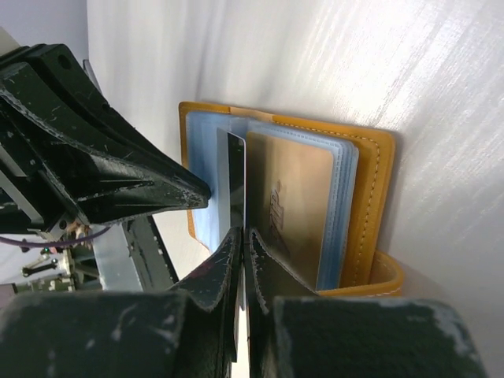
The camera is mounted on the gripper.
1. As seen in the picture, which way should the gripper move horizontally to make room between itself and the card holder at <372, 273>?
Left.
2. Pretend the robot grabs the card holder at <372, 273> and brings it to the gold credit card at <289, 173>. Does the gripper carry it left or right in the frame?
Left.
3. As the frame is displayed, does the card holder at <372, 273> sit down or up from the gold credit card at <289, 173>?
Down.
